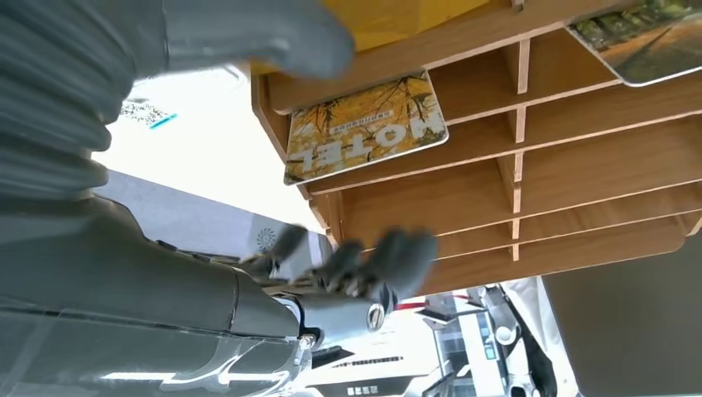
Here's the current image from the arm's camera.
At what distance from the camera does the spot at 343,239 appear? 22.7cm
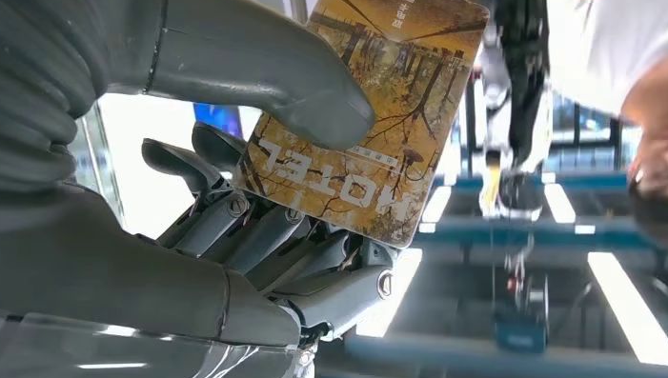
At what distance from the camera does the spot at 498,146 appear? 185.8cm
